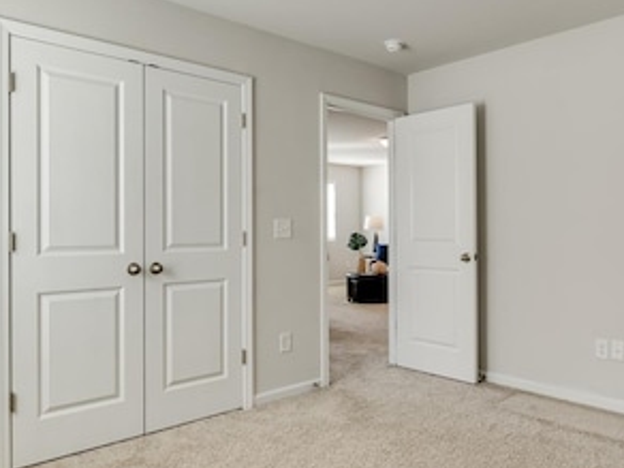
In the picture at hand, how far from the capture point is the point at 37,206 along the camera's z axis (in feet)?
9.26

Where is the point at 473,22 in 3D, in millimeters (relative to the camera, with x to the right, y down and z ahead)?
(1014, -1307, 3316)

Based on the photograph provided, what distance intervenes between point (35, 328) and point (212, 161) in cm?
127

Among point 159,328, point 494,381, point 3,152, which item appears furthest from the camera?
point 494,381

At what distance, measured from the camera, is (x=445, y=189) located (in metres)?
3.99

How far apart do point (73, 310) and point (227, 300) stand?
2.81ft

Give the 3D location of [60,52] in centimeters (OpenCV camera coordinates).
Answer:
(-119, -88, 288)

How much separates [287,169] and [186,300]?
3.51 ft

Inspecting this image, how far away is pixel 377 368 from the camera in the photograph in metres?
4.34

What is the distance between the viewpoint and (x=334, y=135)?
26.2ft

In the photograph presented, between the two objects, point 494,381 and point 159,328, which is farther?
point 494,381

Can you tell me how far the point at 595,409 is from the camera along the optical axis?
3210 mm

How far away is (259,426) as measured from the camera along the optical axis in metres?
3.20

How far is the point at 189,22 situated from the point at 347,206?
818 cm

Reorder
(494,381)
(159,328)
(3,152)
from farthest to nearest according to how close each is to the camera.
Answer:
(494,381)
(159,328)
(3,152)

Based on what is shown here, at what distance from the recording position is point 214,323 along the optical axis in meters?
3.41

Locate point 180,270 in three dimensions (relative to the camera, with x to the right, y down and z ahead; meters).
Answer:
(-0.72, 0.21, 3.27)

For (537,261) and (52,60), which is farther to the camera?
(537,261)

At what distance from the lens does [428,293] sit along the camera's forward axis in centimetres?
414

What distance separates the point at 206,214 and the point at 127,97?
0.76 m

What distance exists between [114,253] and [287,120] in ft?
4.59

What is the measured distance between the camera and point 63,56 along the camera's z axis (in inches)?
114
